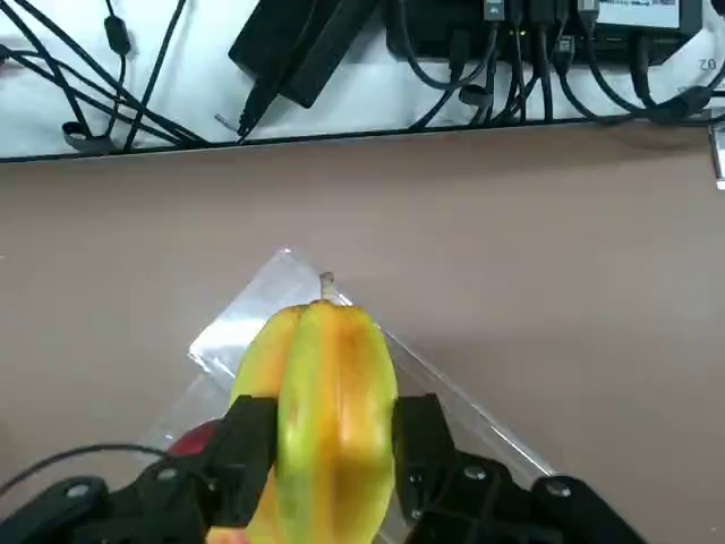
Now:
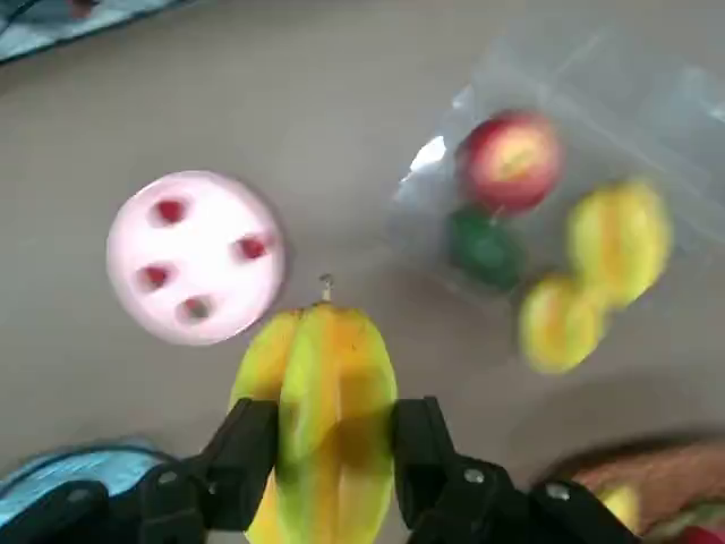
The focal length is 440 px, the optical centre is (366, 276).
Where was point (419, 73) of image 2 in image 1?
[218, 302]
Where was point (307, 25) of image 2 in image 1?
[93, 219]
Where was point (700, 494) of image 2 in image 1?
out of view
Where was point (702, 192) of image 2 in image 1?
hidden
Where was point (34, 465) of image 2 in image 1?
out of view
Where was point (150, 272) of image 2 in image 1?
out of view
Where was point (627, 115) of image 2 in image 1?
[473, 403]
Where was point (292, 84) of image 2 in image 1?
[55, 283]
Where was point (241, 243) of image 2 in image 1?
out of view
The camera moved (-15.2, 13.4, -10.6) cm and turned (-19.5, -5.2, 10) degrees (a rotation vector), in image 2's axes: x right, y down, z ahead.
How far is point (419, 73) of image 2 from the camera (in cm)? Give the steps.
In image 1: (218, 302)
Lens distortion: small
Without the rotation = (218, 302) rotated by (19.5, 5.2, -10) degrees = (251, 173)
Parallax in x = 251 − 419 = -168 px
Pixels from centre = 251 − 366 = -115 px
Depth = (focal length × move right − pixels from centre × move ahead) / parallax = (440 × (-15.2) − (-115) × (-10.6)) / (-168) = (-6688 − 1219) / (-168) = -7907 / (-168) = 47.1 cm
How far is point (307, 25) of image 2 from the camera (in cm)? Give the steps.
In image 1: (93, 219)
Lens distortion: small
Without the rotation = (93, 219) rotated by (19.5, 5.2, -10) degrees = (106, 111)
Parallax in x = 106 − 307 = -201 px
Pixels from centre = 106 − 366 = -260 px
Depth = (focal length × move right − pixels from centre × move ahead) / parallax = (440 × (-15.2) − (-260) × (-10.6)) / (-201) = (-6688 − 2756) / (-201) = -9444 / (-201) = 47.0 cm
